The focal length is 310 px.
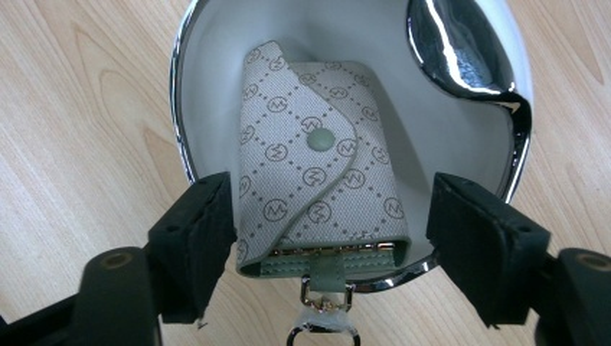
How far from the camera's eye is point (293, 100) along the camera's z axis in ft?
0.432

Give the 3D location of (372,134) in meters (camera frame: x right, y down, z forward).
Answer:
(0.028, -0.016, 0.132)

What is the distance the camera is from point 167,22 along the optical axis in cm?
19.1

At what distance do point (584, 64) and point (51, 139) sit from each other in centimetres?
35.4

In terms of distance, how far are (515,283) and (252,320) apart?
16.8 centimetres

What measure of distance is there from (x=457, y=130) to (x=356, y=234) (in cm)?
5.9

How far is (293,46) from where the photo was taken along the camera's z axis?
160 millimetres

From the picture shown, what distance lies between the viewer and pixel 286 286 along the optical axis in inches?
7.86

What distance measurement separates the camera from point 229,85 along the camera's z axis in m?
0.148

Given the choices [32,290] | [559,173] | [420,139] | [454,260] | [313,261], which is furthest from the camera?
[559,173]

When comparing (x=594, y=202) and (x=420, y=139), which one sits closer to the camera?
(x=420, y=139)

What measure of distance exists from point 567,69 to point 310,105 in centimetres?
20.7

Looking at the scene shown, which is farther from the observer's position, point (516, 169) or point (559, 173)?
point (559, 173)

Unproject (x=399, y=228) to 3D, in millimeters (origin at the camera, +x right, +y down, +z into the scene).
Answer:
(33, 19, 108)

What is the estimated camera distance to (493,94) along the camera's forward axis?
86 mm

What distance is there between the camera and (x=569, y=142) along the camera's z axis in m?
0.219

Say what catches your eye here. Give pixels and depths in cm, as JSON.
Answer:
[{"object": "monogrammed wallet", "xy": [317, 173], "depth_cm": 11.4}, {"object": "white bowl", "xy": [216, 43], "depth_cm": 13.2}]

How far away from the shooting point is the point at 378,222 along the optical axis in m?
0.109
